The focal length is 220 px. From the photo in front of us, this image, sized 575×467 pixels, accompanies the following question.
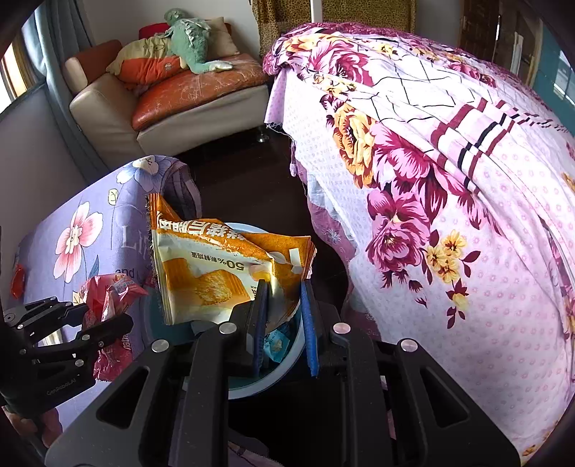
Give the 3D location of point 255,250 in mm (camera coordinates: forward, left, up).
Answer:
(115, 17, -9)

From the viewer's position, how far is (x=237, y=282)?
0.413 feet

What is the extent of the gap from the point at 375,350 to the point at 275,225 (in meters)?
0.81

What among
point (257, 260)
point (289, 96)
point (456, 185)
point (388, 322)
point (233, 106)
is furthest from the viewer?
point (233, 106)

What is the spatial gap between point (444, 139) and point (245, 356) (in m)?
0.22

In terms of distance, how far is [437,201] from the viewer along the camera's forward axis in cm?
17.5

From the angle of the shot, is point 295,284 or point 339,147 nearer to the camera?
point 295,284

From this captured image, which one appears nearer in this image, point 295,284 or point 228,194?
point 295,284

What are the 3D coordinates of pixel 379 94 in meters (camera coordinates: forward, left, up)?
(0.209, -0.111, 0.166)

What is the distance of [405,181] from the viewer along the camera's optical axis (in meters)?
0.21

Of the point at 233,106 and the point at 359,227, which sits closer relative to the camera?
the point at 359,227

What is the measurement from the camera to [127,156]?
0.81 meters

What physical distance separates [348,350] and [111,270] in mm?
296

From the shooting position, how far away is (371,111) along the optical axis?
230mm

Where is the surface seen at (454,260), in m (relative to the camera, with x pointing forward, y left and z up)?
(0.162, -0.156, -0.026)

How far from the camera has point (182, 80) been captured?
80.6cm

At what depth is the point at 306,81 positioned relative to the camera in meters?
0.33

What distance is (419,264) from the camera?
214mm

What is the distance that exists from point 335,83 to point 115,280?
384 millimetres

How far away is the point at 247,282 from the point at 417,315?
8.74 inches

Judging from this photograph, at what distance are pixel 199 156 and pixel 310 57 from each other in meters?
0.97

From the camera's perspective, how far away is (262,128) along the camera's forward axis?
3.522 ft

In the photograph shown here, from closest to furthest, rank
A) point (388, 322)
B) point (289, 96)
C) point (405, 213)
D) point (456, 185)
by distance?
point (456, 185), point (405, 213), point (388, 322), point (289, 96)
